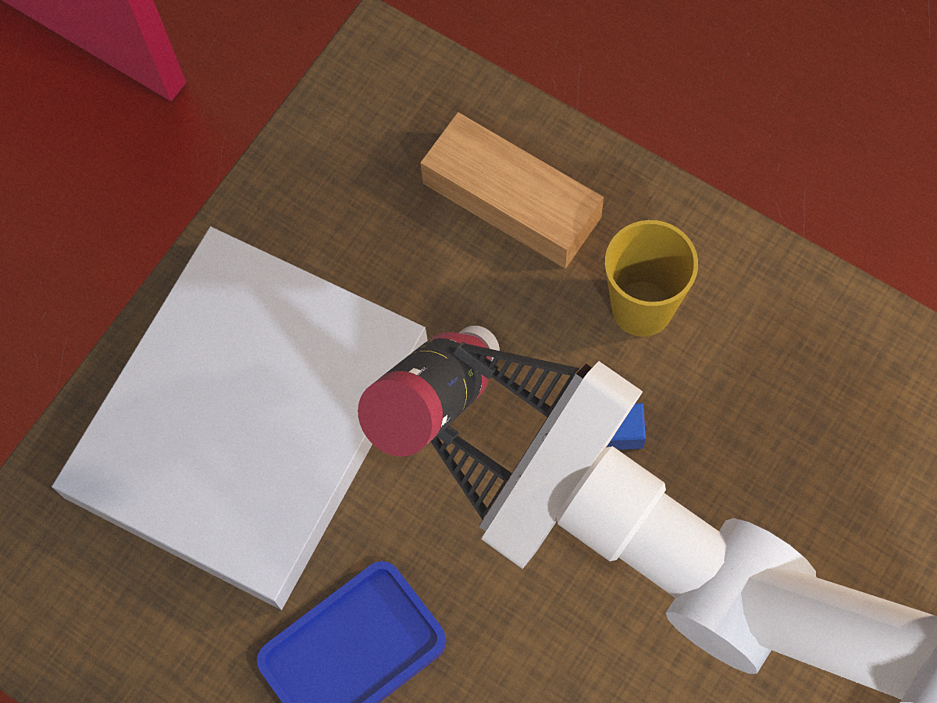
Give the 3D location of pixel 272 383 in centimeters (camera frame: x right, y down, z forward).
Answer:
(-14.2, 2.3, 114.4)

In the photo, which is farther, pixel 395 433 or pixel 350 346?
pixel 350 346

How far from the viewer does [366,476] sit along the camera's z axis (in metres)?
1.16

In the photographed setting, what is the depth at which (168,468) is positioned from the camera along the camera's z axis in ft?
3.69

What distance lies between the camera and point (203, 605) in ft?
3.70

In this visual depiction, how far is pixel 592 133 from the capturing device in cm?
124.3

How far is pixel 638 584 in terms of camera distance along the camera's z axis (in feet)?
3.68

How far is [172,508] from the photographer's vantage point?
1.11m

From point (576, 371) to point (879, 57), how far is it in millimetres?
1473

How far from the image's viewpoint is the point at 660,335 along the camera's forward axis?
118.5 cm

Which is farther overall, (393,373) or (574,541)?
(574,541)

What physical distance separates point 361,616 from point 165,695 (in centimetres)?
14.8

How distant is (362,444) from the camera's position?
3.713ft

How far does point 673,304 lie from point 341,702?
1.187 ft

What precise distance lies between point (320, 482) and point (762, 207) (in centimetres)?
118.1

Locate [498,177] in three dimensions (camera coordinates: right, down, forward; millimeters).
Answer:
(23, -131, 1192)

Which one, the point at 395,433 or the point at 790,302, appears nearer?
the point at 395,433

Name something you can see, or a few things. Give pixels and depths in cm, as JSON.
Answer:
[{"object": "block", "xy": [511, 190], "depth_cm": 118.8}, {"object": "cup", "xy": [649, 275], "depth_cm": 118.5}]
